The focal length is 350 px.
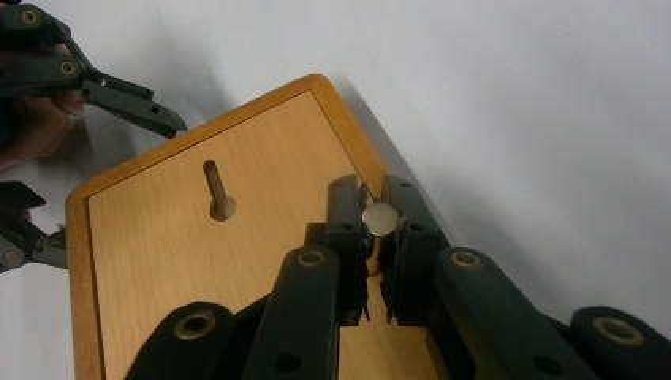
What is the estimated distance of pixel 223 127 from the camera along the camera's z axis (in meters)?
0.142

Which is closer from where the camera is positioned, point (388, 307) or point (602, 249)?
point (388, 307)

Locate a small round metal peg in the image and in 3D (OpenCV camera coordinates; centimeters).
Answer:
[380, 216], at (1.1, 0.6, 8.0)

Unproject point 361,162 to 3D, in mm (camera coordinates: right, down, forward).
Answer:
(9, -9, 111)

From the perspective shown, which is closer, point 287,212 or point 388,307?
point 388,307

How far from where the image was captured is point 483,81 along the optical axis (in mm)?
139

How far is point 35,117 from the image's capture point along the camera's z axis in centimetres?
16.7

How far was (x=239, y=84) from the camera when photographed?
0.633 ft

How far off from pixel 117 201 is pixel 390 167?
4.17 inches

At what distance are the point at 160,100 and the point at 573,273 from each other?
0.230m

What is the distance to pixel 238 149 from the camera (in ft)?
0.446

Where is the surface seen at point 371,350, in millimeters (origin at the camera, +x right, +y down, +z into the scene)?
(9, 40, 86)

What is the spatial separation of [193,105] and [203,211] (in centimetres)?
11.0

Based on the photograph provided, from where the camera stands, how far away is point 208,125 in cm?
14.4

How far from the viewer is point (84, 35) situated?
0.280m

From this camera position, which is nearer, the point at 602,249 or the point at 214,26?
the point at 602,249

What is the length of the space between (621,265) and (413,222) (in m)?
0.078

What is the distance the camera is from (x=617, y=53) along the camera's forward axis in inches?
4.81
